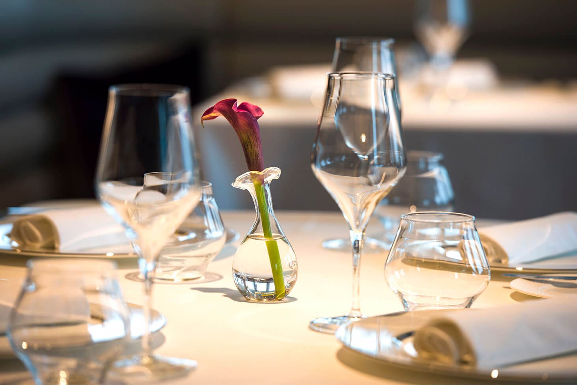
how about the spot at column 438, row 274, is it farther than 50 inches from the camera
[a] No
[b] Yes
[a] No
I need to know which is nearer the camera, the rolled napkin at column 67, row 229 or the calla lily flower at column 254, row 162.
[a] the calla lily flower
[b] the rolled napkin
[a] the calla lily flower
State how much farther from the camera the spot at column 406, row 185 is than the spot at column 338, row 89.
[a] 14.2 inches
[b] 7.2 inches
[c] 3.7 inches
[a] 14.2 inches
Depth of the short drinking glass at column 437, row 261 from the viewer?
[a] 22.3 inches
[b] 37.5 inches
[b] 37.5 inches
What's the range from the camera to the wine glass at column 153, row 202?
[a] 32.5 inches
[b] 16.9 inches
[c] 120.8 inches
[d] 62.7 inches
[a] 32.5 inches
Quick one: depth of the spot at column 395, row 327?
[a] 8.8 inches
[b] 34.7 inches
[c] 17.5 inches
[d] 4.5 inches
[b] 34.7 inches
